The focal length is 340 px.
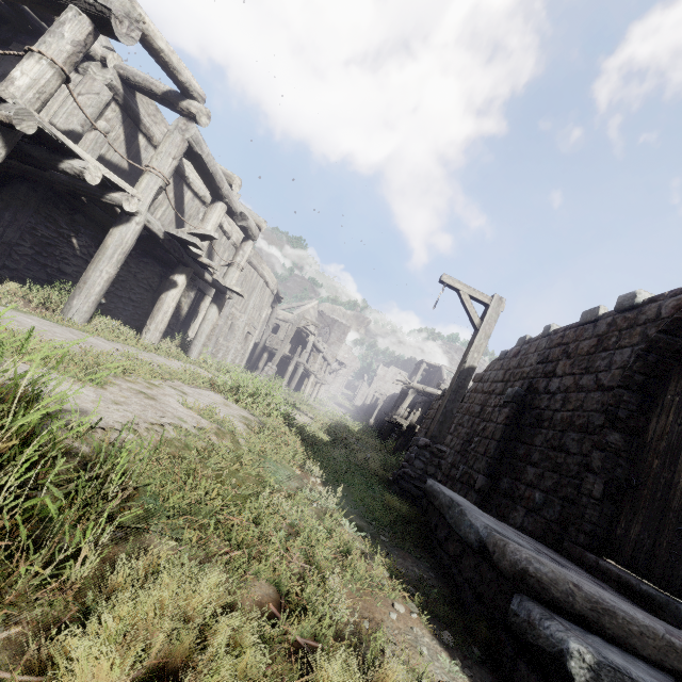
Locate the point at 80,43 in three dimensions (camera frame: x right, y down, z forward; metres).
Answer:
(-3.74, -4.28, 4.89)

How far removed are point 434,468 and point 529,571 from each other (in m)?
4.28

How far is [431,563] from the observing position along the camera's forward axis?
156 inches

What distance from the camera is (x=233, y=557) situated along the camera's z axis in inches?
83.5

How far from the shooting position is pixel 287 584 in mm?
2123

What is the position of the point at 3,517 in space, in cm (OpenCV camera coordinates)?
(-128, 67, 130)

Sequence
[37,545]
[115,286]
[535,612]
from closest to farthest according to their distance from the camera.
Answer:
[37,545]
[535,612]
[115,286]

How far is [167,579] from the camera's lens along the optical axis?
1.55 meters

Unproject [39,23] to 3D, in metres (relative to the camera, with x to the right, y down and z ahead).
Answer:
(-6.34, -6.67, 7.18)

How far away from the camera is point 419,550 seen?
385 centimetres

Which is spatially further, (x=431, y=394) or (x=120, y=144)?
(x=431, y=394)

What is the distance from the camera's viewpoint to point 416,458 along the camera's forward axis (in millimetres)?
6840

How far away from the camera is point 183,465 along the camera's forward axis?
2523 mm

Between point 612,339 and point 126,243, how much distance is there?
952 centimetres

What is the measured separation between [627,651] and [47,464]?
4.05 metres

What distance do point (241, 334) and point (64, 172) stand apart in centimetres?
1414

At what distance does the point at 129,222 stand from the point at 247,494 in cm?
596

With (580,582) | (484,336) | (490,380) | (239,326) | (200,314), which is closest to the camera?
(580,582)

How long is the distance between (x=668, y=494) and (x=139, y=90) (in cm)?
1219

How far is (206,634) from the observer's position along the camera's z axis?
1403mm

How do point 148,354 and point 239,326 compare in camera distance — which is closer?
point 148,354

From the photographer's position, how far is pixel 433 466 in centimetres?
684

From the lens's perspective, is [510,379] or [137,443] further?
[510,379]
